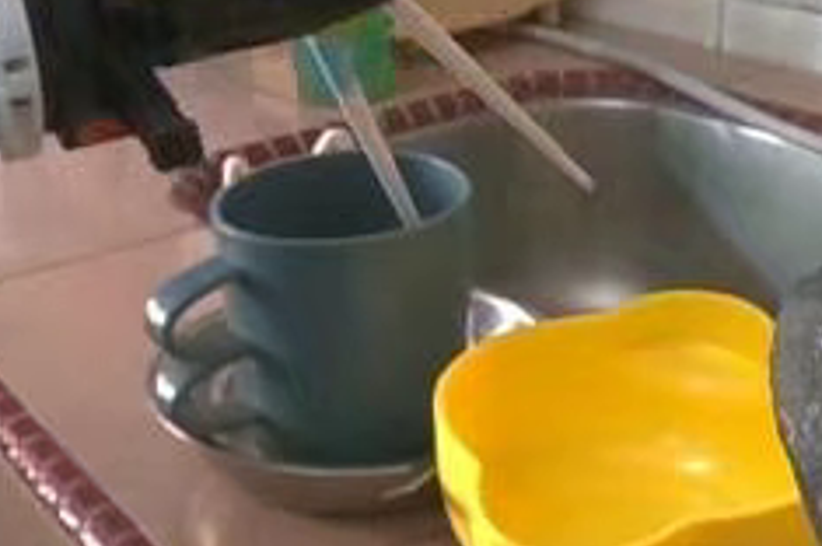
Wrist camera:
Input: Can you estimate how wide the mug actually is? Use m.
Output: Best guess: 0.10 meters.
